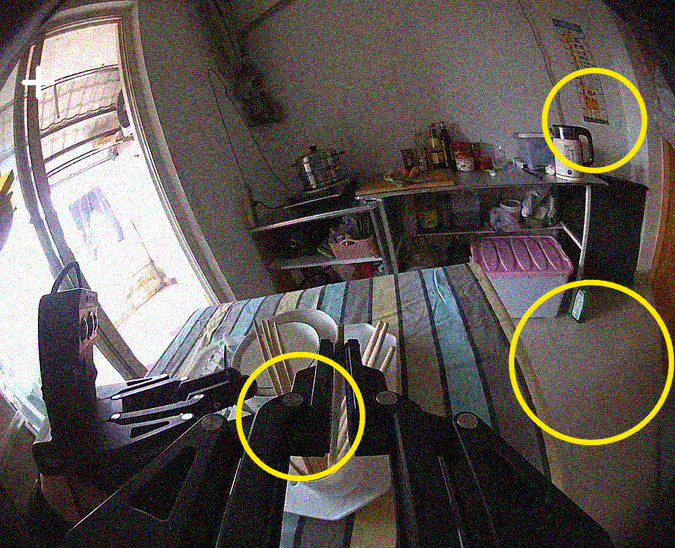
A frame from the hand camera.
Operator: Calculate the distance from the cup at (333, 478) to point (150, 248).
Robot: 3792 mm
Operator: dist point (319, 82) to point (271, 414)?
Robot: 1664 mm
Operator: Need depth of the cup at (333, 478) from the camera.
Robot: 175 mm
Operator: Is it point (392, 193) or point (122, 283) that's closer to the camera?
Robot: point (392, 193)
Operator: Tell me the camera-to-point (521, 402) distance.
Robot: 221 mm
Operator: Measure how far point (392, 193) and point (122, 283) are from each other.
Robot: 3546 mm
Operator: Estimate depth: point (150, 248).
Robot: 2906 mm
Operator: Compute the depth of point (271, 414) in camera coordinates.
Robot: 71 mm
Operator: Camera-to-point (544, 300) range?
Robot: 964 mm
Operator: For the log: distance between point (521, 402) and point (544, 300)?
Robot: 1093 mm
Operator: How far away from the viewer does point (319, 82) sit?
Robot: 1195 mm
